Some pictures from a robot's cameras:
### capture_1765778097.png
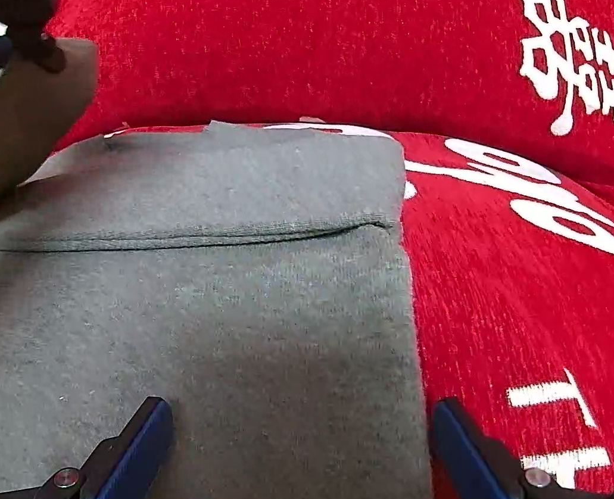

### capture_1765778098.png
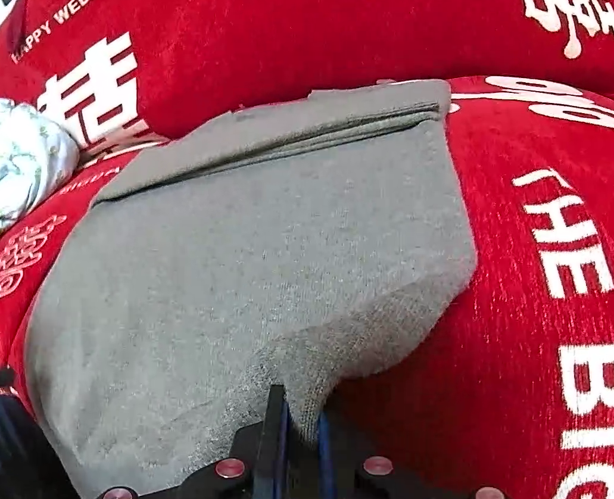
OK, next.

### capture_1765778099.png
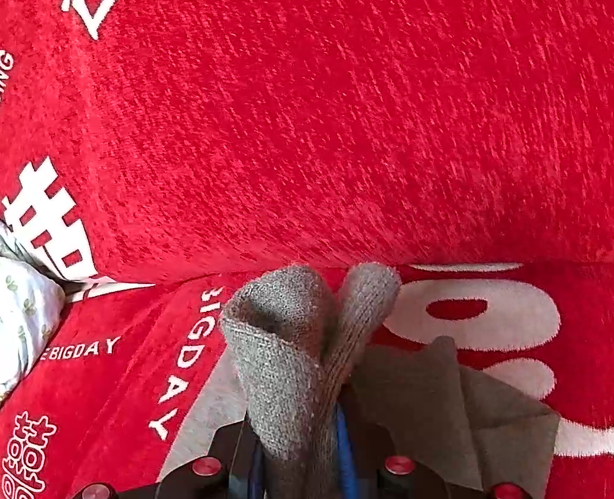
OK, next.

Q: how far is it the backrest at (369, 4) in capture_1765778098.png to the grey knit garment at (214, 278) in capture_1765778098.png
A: 431 millimetres
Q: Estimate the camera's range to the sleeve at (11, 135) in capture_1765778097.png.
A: 174 millimetres
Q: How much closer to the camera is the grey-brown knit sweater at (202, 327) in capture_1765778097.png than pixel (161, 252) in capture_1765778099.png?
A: 231 millimetres
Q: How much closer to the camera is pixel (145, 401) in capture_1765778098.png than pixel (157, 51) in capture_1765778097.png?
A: 158 millimetres
